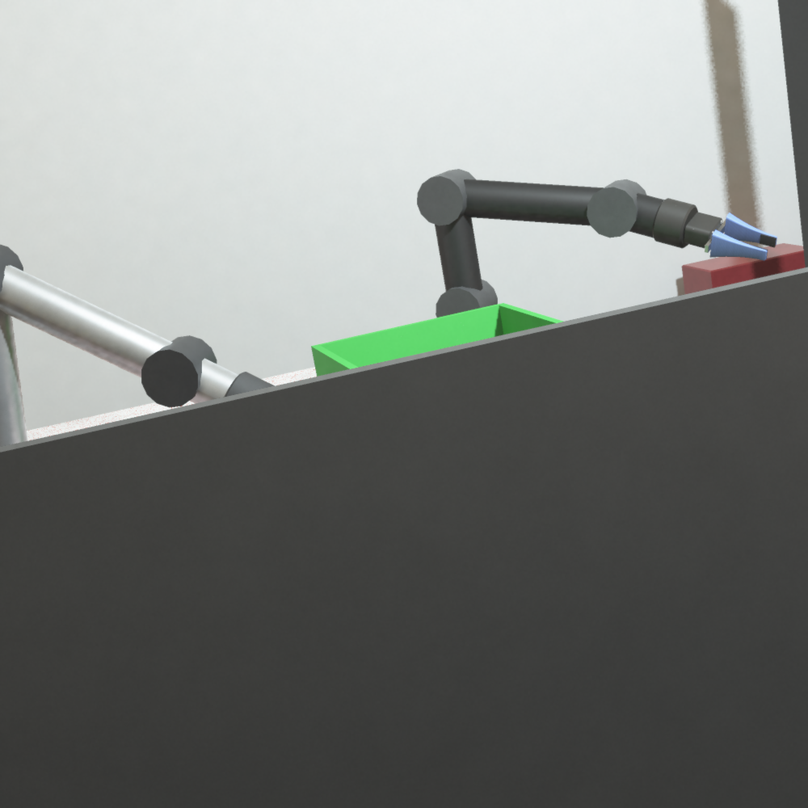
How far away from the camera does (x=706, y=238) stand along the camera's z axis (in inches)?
82.80

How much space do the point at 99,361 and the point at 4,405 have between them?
106.13 inches

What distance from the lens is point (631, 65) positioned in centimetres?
419.2

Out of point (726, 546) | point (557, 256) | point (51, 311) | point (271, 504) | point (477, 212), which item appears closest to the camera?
point (271, 504)

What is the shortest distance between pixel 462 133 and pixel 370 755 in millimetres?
3151

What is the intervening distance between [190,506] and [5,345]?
593 mm

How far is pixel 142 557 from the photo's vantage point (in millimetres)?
1196

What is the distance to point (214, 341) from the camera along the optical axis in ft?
14.276

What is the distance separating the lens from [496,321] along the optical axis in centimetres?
212.8

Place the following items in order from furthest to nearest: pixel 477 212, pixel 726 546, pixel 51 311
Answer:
pixel 477 212, pixel 51 311, pixel 726 546

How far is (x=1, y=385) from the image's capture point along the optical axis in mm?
1696

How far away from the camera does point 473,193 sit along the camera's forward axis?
87.00 inches

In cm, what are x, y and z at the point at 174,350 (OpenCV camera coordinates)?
(-26.6, -6.2, 165.5)

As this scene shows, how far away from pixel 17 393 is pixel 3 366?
0.129 feet

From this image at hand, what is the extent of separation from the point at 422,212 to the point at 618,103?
7.087 ft

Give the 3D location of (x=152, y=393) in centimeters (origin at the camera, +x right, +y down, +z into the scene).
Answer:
(-29.4, -1.3, 167.1)

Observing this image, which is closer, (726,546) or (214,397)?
(726,546)

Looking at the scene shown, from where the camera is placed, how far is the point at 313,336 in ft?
14.289

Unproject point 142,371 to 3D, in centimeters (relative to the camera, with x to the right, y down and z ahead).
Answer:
(-30.4, -3.8, 166.6)

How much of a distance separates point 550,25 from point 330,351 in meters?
2.454

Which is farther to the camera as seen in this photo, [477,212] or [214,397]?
[477,212]

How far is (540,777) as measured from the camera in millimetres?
1335
